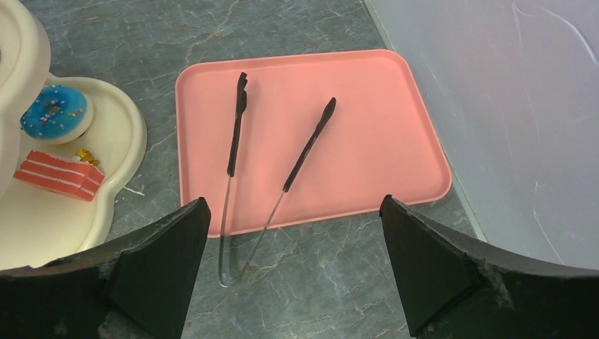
Q: Length of the pink tray (longest side)? Reply in plain English.
A: Tip to tip, the pink tray measures about 12.1 in.
